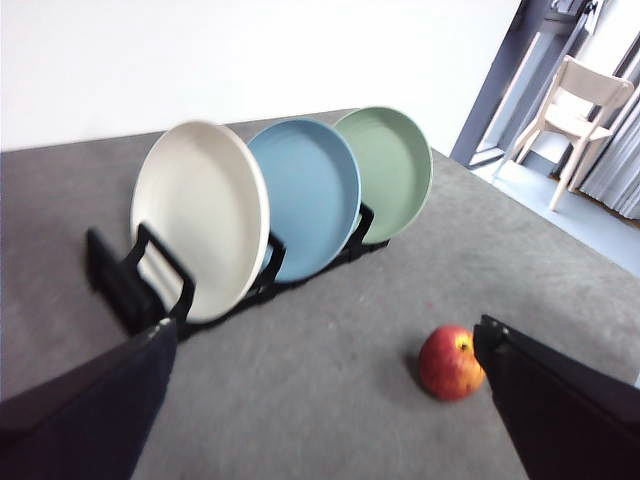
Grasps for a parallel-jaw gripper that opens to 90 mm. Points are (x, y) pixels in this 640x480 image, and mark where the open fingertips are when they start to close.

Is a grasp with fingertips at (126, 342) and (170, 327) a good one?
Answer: No

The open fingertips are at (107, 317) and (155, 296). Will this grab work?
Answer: Yes

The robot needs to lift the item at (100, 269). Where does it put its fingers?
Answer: [[92, 292], [141, 282]]

